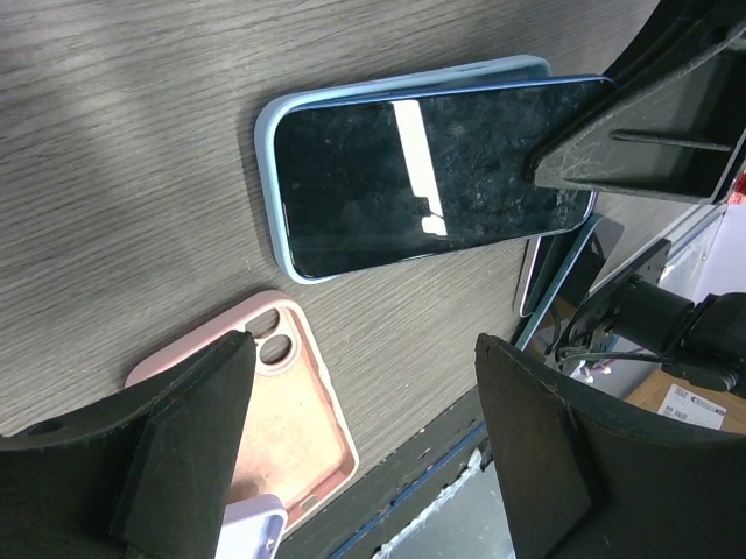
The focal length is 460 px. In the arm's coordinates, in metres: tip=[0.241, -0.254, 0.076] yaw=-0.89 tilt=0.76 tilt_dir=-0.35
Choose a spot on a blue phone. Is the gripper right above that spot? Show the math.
Blue phone: pixel (400, 175)
Going straight down, the gripper lands at: (277, 273)
Offset right in the picture ≈ 0.046 m
Offset up in the picture ≈ 0.038 m
Picture right, in the arm's axes = (cos(yaw), sin(yaw)) = (cos(-0.89), sin(-0.89)) = (0.629, -0.777)
Picture up, in the arm's axes = (-sin(yaw), cos(yaw)) = (0.777, 0.629)
Move = offset right * picture right + offset up * picture up = 0.046 * (0.629, -0.777) + 0.038 * (0.777, 0.629) = (0.058, -0.012) m
Goal = tip + move = (0.241, -0.254) + (0.058, -0.012) = (0.299, -0.266) m
Distance to move = sqrt(0.058^2 + (-0.012)^2) = 0.059 m
Lined up (within 0.02 m)? 0.059 >= 0.02, so no
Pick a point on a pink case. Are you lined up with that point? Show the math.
Pink case: pixel (296, 453)
Going straight down, the gripper lands at: (277, 273)
Offset right in the picture ≈ 0.002 m
Offset up in the picture ≈ -0.115 m
Picture right, in the arm's axes = (cos(yaw), sin(yaw)) = (cos(-0.89), sin(-0.89)) = (0.629, -0.777)
Picture up, in the arm's axes = (-sin(yaw), cos(yaw)) = (0.777, 0.629)
Move = offset right * picture right + offset up * picture up = 0.002 * (0.629, -0.777) + (-0.115) * (0.777, 0.629) = (-0.088, -0.074) m
Goal = tip + move = (0.241, -0.254) + (-0.088, -0.074) = (0.153, -0.328) m
Distance to move = sqrt((-0.088)^2 + (-0.074)^2) = 0.115 m
Lined up (within 0.02 m)? 0.115 >= 0.02, so no
